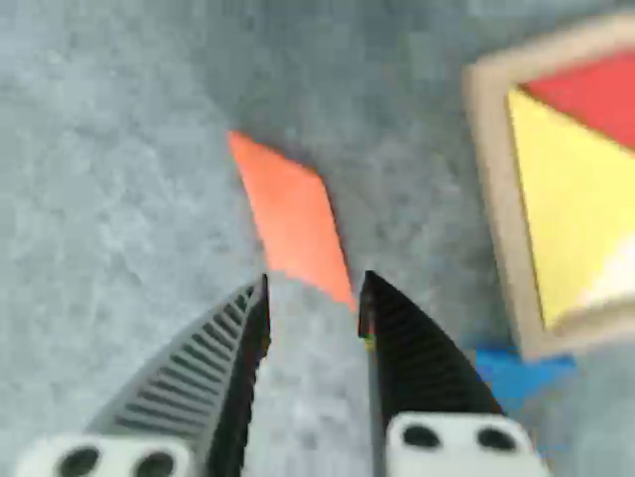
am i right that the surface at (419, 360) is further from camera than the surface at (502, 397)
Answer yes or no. no
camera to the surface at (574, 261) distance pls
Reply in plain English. Looking through the camera, the surface at (574, 261) is about 15.5 centimetres away.
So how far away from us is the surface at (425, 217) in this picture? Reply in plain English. The surface at (425, 217) has a depth from the camera of 14.8 centimetres.
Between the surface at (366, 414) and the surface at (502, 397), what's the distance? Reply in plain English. The distance of the surface at (366, 414) from the surface at (502, 397) is about 5.6 centimetres.
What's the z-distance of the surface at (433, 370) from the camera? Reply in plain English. Measured from the camera, the surface at (433, 370) is 9.1 centimetres away.
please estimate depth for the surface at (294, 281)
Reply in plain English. From the lens, the surface at (294, 281) is about 15.9 centimetres away.
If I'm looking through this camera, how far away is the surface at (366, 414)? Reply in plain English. The surface at (366, 414) appears at a camera distance of 19.1 centimetres.
